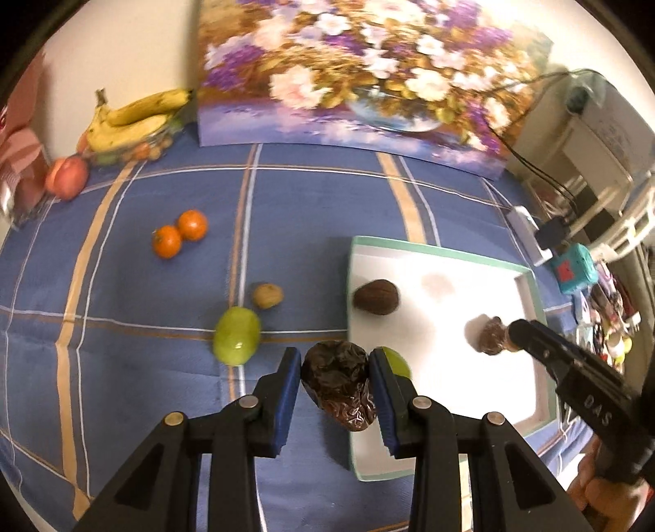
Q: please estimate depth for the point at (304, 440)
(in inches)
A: 7.4 in
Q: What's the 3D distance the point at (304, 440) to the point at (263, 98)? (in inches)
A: 16.6 in
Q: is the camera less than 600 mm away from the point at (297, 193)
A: Yes
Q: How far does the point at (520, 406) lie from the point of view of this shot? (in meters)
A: 0.229 m
